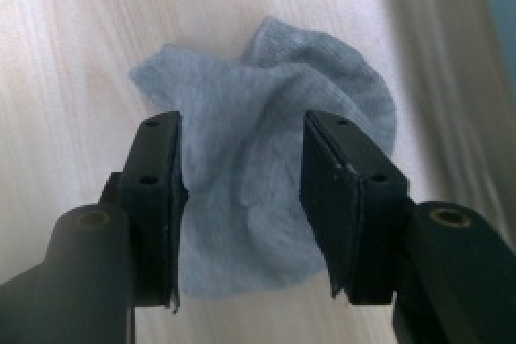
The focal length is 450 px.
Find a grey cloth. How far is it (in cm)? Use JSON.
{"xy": [242, 103], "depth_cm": 12.1}
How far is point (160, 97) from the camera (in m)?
0.152
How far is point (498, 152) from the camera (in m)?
0.143
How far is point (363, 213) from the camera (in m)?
0.074
